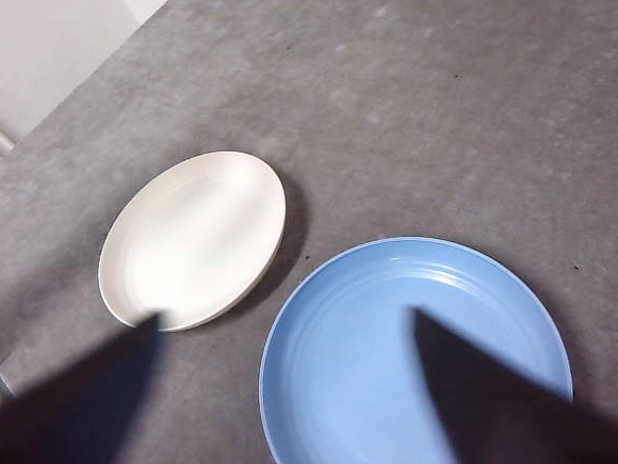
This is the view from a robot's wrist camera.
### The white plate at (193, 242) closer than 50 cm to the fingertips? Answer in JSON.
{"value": true}

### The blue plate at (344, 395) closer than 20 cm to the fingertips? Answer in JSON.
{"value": false}

